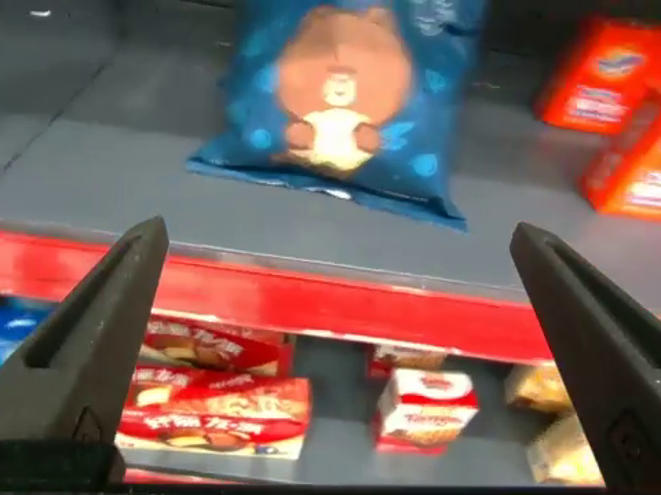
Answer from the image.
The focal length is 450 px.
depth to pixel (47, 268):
27.9 centimeters
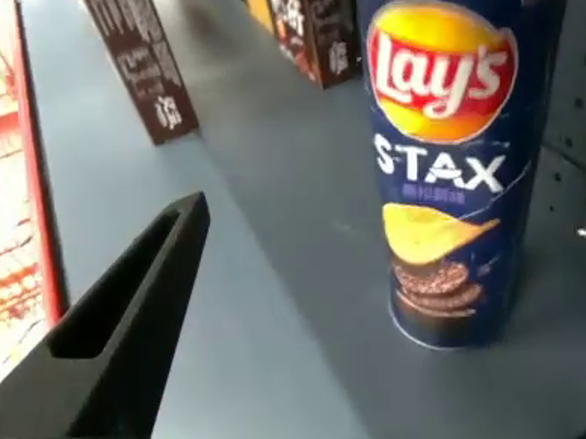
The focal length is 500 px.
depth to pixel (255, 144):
44.6 centimeters
